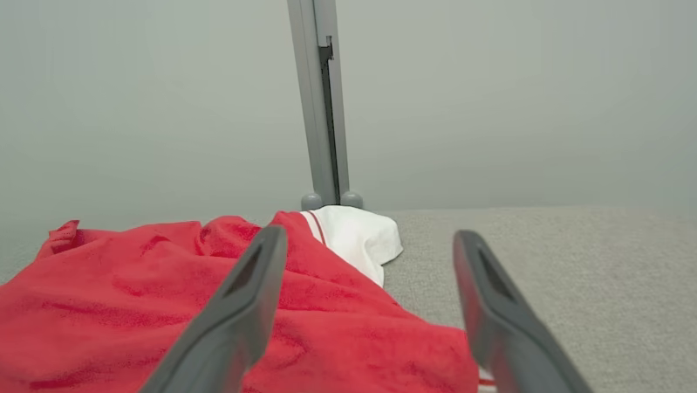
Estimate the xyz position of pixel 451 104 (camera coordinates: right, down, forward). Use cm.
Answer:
(15.8, -14.1, 65.4)

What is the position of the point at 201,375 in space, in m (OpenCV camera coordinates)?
(-0.023, 0.028, 0.067)

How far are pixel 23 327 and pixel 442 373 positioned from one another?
0.265 meters

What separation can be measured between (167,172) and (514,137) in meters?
0.589

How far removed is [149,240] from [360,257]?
0.561 feet

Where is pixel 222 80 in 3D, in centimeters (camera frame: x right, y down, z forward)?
(-19.4, -17.8, 68.1)

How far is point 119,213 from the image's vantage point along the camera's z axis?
818 mm

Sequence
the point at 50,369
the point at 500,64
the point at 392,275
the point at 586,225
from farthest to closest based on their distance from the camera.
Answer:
the point at 500,64 > the point at 586,225 > the point at 392,275 > the point at 50,369

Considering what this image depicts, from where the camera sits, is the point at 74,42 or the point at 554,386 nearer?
the point at 554,386

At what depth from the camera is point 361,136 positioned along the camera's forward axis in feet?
2.290

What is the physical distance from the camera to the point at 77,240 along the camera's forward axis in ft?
1.184

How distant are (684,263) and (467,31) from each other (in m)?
0.412

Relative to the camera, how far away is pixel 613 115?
62.6 centimetres

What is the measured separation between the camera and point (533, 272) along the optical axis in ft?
1.096

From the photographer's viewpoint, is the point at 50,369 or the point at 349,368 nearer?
the point at 349,368

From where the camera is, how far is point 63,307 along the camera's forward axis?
0.286m

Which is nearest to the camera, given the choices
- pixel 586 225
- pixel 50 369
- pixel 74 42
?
pixel 50 369

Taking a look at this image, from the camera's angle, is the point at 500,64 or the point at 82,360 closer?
the point at 82,360

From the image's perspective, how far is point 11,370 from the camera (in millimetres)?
253

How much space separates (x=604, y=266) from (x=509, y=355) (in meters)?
0.321

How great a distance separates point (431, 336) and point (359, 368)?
0.125 ft

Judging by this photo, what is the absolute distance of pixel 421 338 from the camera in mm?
204

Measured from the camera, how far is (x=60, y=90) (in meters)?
0.720
